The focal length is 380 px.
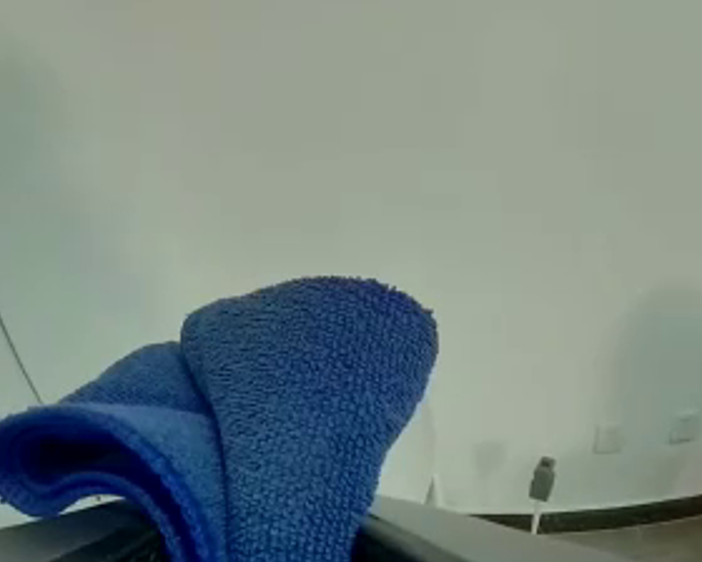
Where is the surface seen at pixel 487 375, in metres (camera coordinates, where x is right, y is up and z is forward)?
(0.411, -0.272, 1.113)

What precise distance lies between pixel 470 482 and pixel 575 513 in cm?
40.3

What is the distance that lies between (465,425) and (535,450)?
9.70 inches

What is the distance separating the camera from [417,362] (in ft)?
0.325

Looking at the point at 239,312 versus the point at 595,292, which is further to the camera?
the point at 595,292

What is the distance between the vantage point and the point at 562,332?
1058 millimetres

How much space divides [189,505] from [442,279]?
107.0 cm

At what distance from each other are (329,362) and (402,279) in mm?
1030

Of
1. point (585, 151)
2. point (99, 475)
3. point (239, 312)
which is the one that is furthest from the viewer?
point (585, 151)

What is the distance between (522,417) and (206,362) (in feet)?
4.056

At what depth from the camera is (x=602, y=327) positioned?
1.036 meters

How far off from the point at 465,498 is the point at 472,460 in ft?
0.504

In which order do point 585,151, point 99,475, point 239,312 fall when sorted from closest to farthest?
point 99,475, point 239,312, point 585,151

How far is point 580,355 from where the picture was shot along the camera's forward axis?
1057 mm

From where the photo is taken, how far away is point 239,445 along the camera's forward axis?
7.6 cm

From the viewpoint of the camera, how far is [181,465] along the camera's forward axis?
0.210ft

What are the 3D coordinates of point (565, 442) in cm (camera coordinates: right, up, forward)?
(69.0, -48.7, 110.0)

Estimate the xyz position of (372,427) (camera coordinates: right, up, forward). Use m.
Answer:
(0.006, -0.034, 0.086)

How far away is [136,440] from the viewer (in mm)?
63

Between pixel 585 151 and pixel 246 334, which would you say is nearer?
pixel 246 334

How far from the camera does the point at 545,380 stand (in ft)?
3.565

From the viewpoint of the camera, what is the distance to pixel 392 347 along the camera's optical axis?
0.096m

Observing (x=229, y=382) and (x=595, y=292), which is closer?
(x=229, y=382)
